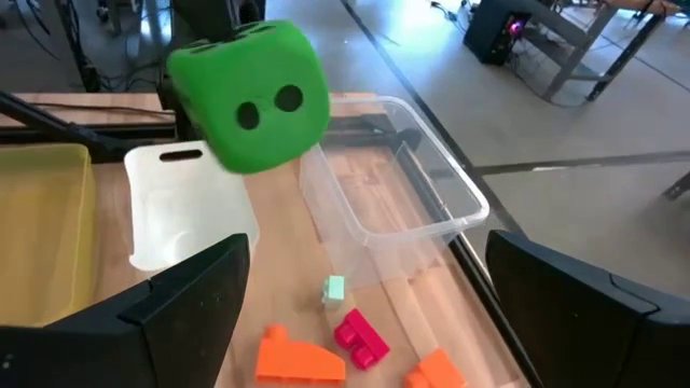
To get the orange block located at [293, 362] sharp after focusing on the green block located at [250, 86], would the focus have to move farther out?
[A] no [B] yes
B
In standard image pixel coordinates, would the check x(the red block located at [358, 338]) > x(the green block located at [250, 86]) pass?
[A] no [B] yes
B
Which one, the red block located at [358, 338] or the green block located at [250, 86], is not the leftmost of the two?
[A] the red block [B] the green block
A
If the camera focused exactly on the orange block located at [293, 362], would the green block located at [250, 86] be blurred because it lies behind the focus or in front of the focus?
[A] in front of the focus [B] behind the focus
A
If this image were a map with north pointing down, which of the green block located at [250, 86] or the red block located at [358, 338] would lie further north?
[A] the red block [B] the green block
A
